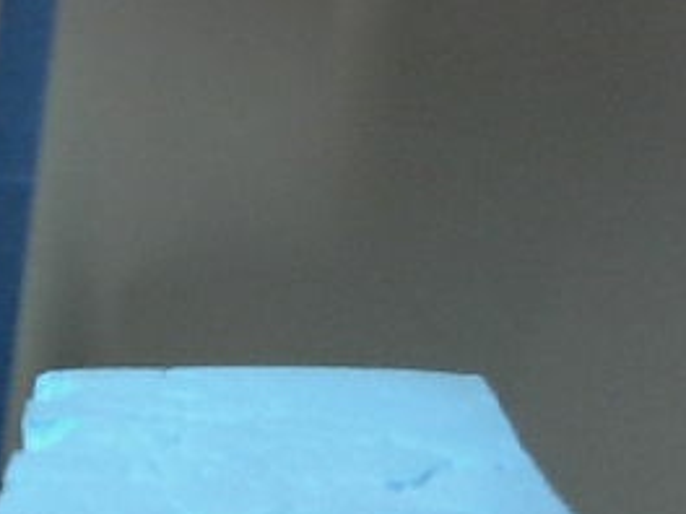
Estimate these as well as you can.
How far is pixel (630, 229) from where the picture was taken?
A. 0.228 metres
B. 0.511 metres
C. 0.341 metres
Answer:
A
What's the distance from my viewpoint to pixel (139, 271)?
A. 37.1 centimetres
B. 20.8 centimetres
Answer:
B
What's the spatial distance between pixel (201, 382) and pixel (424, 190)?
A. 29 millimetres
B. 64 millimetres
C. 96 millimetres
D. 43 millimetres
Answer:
B
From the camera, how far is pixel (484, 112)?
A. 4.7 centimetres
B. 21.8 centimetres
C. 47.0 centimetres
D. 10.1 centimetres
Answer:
B
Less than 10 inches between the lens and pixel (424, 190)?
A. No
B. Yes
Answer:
B
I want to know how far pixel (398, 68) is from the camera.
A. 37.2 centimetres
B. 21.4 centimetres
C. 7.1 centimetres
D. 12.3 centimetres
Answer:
B
